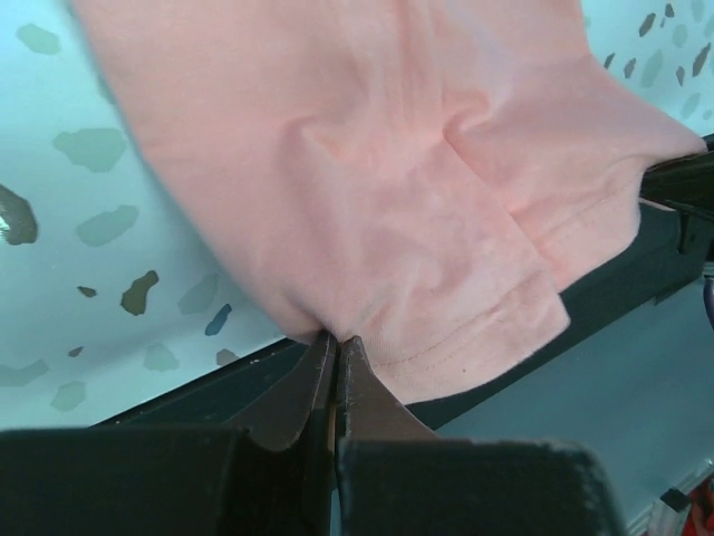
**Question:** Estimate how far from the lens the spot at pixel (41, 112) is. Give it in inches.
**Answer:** 5.2 in, roughly.

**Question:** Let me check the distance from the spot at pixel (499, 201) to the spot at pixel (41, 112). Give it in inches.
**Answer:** Looks like 6.5 in.

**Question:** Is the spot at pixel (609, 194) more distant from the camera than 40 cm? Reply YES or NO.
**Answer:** NO.

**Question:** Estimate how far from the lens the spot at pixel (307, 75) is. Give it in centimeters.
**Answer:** Depth: 15.9 cm.

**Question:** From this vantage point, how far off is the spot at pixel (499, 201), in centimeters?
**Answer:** The depth is 18.2 cm.

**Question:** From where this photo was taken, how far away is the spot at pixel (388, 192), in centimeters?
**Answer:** Looks like 17.5 cm.

